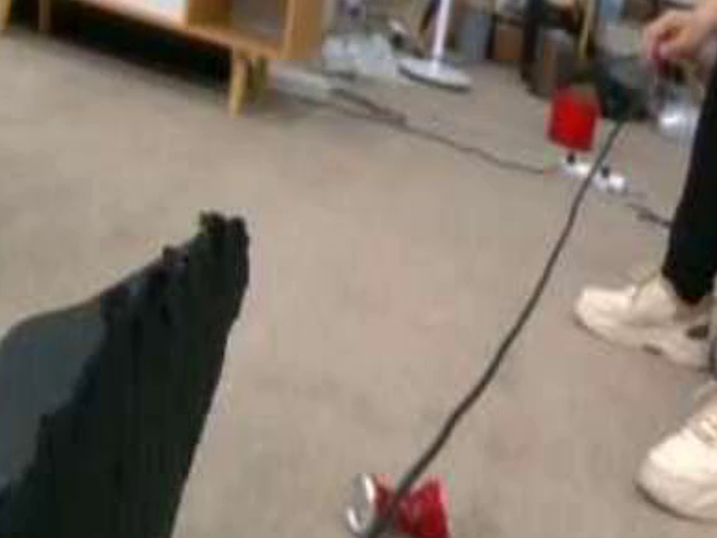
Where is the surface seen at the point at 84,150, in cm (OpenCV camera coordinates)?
(-55.0, -18.5, 201.9)

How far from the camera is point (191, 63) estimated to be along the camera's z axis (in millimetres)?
3021

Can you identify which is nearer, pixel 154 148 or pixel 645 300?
pixel 645 300

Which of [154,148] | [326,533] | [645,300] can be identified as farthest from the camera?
[154,148]

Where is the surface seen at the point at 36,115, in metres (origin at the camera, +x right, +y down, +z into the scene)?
(-0.693, -0.256, 2.176)

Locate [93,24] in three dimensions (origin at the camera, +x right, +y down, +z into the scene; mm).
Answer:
(-800, -573, 3025)

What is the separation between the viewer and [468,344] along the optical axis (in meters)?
1.56

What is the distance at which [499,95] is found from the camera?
397.0 centimetres

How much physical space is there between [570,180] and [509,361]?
140.0 cm

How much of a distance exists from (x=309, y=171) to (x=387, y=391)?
39.66 inches

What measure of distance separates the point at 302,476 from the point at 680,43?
903 millimetres

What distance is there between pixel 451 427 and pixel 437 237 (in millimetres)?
887

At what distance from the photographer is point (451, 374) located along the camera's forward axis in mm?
1443

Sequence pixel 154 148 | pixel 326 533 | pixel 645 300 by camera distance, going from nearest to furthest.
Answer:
1. pixel 326 533
2. pixel 645 300
3. pixel 154 148

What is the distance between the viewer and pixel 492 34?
514.7 cm

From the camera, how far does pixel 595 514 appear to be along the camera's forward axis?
45.62 inches

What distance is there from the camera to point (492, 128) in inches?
131.38

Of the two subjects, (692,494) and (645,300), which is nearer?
(692,494)

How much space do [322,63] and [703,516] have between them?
98.19 inches

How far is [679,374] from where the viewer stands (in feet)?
5.36

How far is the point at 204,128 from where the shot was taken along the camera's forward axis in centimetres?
240.9

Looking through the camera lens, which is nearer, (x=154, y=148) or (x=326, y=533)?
(x=326, y=533)

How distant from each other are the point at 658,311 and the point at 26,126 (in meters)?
1.36
